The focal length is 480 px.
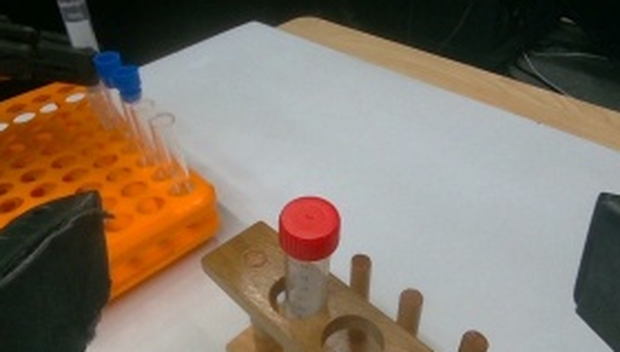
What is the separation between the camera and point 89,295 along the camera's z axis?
7.9 cm

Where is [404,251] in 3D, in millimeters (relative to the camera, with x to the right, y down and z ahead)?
(62, 50, 322)

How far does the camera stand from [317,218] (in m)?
0.16

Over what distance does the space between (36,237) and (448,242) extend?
0.29 metres

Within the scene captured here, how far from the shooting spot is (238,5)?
4.633ft

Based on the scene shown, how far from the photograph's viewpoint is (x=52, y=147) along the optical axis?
0.36 metres

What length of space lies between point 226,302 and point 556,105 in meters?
0.39

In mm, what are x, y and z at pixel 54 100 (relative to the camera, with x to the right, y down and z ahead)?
(-224, -66, 414)

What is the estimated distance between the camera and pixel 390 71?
0.53m

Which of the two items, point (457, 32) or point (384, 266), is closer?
point (384, 266)

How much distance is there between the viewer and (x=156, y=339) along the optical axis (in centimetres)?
27.6

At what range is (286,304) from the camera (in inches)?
7.30

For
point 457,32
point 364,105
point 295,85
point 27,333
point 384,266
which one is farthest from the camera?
point 457,32

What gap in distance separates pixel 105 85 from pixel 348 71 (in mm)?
283

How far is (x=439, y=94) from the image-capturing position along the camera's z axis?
480mm

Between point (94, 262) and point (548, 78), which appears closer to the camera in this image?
point (94, 262)

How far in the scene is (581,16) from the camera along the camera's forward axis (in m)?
1.85

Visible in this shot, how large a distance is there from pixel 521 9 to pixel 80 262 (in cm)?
195.6

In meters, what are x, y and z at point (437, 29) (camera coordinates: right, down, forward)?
(0.416, -0.479, 1.599)

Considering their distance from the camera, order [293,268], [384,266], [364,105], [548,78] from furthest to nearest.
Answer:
[548,78]
[364,105]
[384,266]
[293,268]

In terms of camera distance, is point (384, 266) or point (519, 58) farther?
point (519, 58)

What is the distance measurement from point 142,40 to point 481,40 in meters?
1.08

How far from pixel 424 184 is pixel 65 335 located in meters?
0.33
